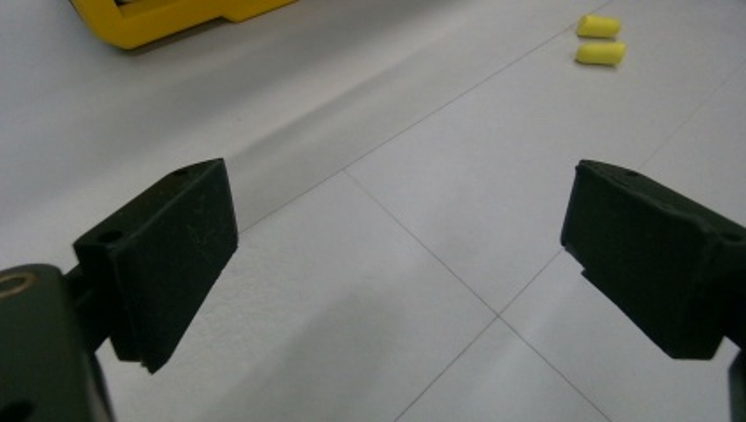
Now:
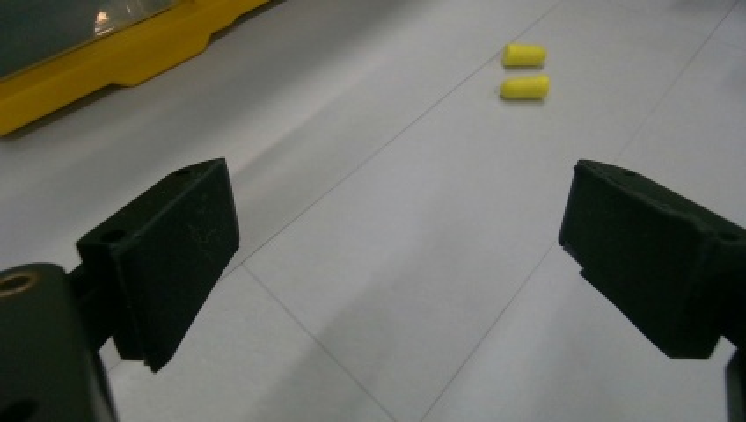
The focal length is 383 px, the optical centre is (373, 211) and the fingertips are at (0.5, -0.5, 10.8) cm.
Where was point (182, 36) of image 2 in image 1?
out of view
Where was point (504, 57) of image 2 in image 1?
[578, 27]
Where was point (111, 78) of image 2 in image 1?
[220, 11]
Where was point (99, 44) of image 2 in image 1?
out of view
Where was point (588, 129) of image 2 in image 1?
[658, 95]
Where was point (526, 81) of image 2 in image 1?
[602, 47]
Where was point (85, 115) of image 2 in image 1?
[194, 42]
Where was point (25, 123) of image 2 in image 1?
[144, 43]
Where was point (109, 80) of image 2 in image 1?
[219, 13]
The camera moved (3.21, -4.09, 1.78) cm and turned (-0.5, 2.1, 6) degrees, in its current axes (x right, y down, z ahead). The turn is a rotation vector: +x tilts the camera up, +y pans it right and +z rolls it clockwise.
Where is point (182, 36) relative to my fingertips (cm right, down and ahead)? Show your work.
Same point in image 1: out of view, so can't triangulate
Estimated depth ~ 22.9 cm
Right of the camera ~ -11.5 cm
Down from the camera ~ -10.6 cm
From the fingertips = (right, down, depth) - fingertips = (-11.5, -10.6, 22.9) - (0.5, -0.5, 10.8) = (-12.0, -10.1, 12.1) cm
Between the fingers? no
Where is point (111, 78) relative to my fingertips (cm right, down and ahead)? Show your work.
Same point in image 1: (220, 11)
Lens distortion: small
Corrected for the turn = (220, 11) rotated by (0.5, -2.1, -6) degrees = (182, 22)
Shift in x = 182 - 111 = 71 px
Pixels from centre = 182 - 373 = -191 px
Depth = (focal length * move right - pixels from centre * move ahead) / shift = (383 * 3.21 - (-191) * 1.78) / 71 = (1229.43 - (-339.98)) / 71 = 1569.41 / 71 = 22.1 cm
Right of the camera ~ -15.3 cm
Down from the camera ~ -7.8 cm
From the fingertips = (right, down, depth) - fingertips = (-15.3, -7.8, 22.1) - (0.5, -0.5, 10.8) = (-15.8, -7.3, 11.3) cm
Between the fingers? no
